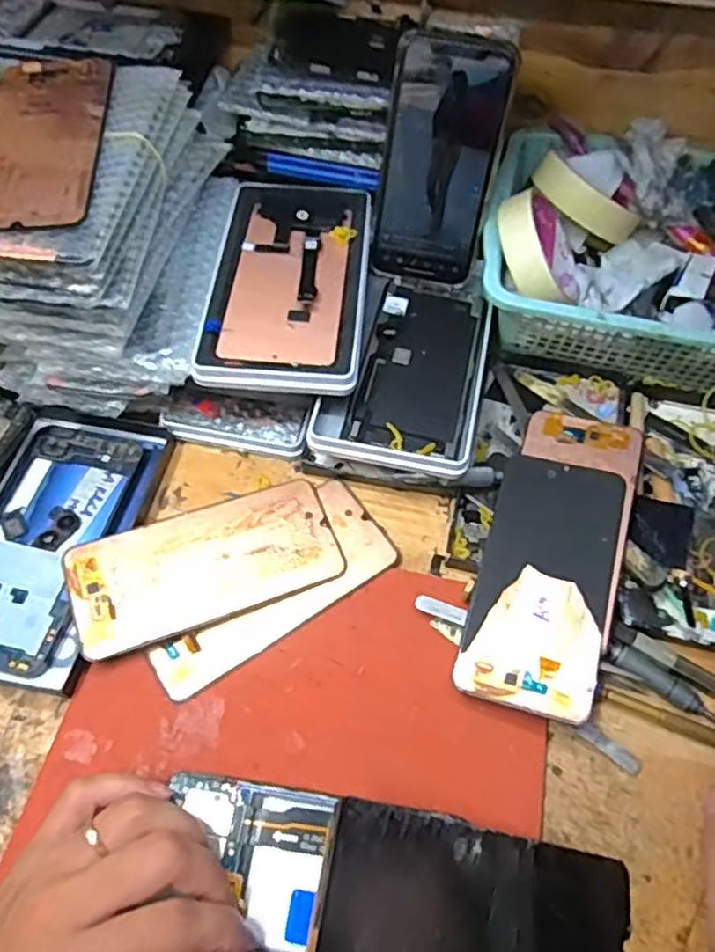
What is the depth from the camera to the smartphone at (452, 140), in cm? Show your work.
Edge pixels: (460, 32), (414, 277)
Physical size across the view ≈ 16.6 cm
Apparent size = √((460 - 414)² + (277 - 32)²) = 249 px
Focal length ≈ 680 px
Distance from the camera = focal length · physical size / apparent size = 680 · 16.6 / 249 = 45.3 cm
